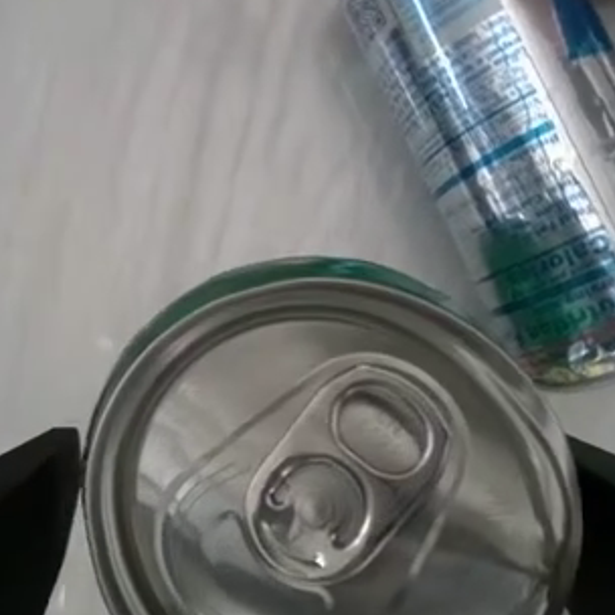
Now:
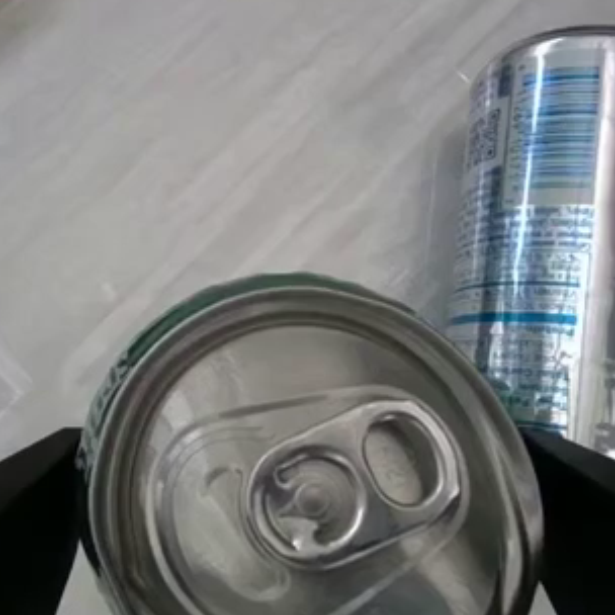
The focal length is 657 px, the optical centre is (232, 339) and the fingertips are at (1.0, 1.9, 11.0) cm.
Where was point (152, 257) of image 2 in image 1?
[128, 291]
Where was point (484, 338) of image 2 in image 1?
[477, 192]
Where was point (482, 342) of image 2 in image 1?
[477, 197]
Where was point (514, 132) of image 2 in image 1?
out of view
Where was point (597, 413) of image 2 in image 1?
out of view
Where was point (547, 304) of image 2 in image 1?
[517, 126]
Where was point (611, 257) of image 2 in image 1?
[550, 46]
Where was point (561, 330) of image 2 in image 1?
[543, 142]
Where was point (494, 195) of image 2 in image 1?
[406, 57]
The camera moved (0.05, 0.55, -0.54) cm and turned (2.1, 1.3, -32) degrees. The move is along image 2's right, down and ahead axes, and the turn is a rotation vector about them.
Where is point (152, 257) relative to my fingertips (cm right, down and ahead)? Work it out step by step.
In image 1: (128, 291)
Lens distortion: small
Corrected for the turn = (128, 291) rotated by (-2.1, -1.3, 32) degrees = (149, 262)
Shift in y = 262 - 257 = 5 px, too small to triangulate
Estimated depth ~ 20.1 cm
Right of the camera = (x - centre x) * depth / focal length = (152 - 232) * 20.1 / 657 = -2.4 cm
Down from the camera = (y - centre y) * depth / focal length = (257 - 339) * 20.1 / 657 = -2.5 cm
Offset = (right, down, depth) - fingertips = (-2.4, -2.5, 20.1) - (1.0, 1.9, 11.0) = (-3.4, -4.4, 9.1) cm
Would closing now pinch that exact spot? no
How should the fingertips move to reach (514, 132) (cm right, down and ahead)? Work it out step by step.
In image 1: out of view, so can't triangulate
Estimated depth ~ 16.5 cm
Right of the camera ~ 7.2 cm
Down from the camera ~ -5.3 cm
Offset = (right, down, depth) - fingertips = (7.2, -5.3, 16.5) - (1.0, 1.9, 11.0) = (6.2, -7.2, 5.5) cm
Would closing now pinch that exact spot? no
